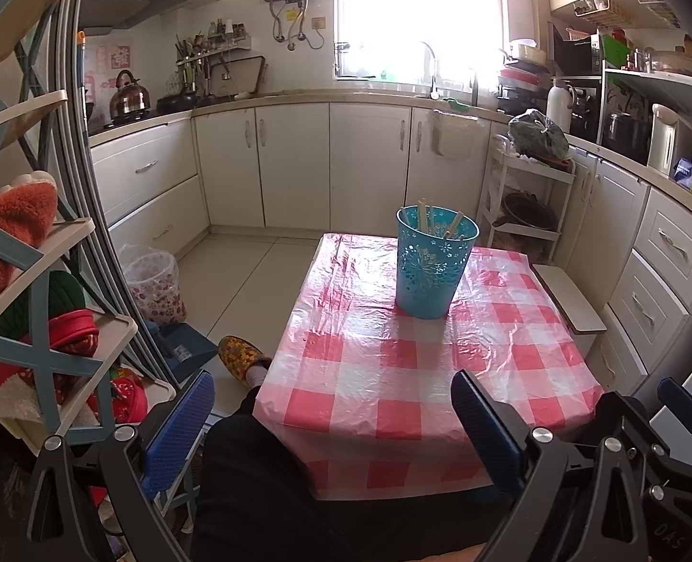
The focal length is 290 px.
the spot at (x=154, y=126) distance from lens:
99.7 centimeters
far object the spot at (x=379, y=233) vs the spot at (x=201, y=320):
the spot at (x=379, y=233)
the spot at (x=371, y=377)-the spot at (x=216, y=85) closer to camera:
the spot at (x=371, y=377)
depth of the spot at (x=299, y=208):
150.4 centimeters
